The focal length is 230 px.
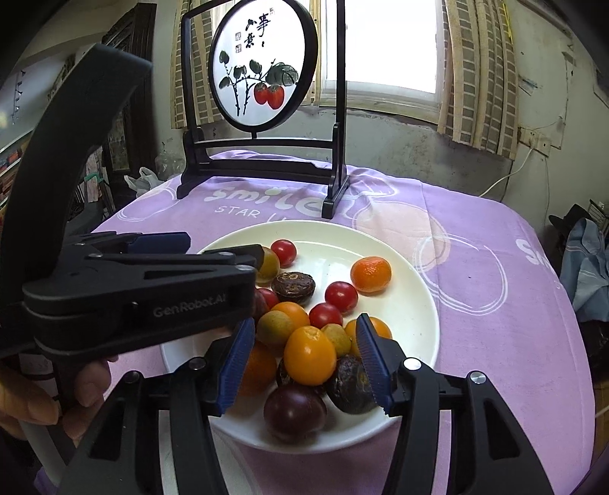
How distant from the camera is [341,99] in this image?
0.306 meters

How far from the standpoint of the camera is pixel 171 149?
4.048 feet

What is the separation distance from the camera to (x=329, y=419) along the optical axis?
5.52 inches

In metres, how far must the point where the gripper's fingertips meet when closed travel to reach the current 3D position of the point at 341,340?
0.045

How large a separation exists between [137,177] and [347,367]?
1619 millimetres

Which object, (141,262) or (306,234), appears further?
(306,234)

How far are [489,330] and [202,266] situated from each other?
267mm

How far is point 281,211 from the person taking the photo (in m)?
0.369

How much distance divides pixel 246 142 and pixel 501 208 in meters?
0.562

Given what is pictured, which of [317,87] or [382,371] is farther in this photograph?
[317,87]

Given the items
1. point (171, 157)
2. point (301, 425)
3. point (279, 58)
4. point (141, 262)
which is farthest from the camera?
point (171, 157)

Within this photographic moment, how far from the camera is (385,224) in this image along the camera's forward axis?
336 mm

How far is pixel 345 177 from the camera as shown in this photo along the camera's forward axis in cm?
43.4

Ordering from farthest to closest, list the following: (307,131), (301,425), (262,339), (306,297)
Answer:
(307,131) > (306,297) > (262,339) > (301,425)

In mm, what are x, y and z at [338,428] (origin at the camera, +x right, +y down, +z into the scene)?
(22, 115, 129)

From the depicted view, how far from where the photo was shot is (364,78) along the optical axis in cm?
75.8

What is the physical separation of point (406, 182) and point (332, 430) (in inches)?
18.13

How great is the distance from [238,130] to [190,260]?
1.199m

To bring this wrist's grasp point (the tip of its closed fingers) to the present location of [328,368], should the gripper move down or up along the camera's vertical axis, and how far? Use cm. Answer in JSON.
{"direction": "down", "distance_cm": 3.0}

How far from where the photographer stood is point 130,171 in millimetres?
1133

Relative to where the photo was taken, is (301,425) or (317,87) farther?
(317,87)

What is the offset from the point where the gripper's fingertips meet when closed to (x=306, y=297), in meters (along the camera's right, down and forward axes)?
(0.000, -0.001, 0.087)

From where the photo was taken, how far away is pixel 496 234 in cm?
30.6

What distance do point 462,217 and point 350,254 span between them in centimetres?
24.7

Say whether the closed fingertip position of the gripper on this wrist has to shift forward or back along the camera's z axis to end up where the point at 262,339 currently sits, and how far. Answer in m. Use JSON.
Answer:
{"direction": "forward", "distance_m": 0.024}

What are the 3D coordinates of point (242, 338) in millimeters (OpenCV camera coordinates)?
(-27, 34, 95)

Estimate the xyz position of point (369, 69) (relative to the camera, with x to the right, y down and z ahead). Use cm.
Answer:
(27.0, -80.8, 72.5)
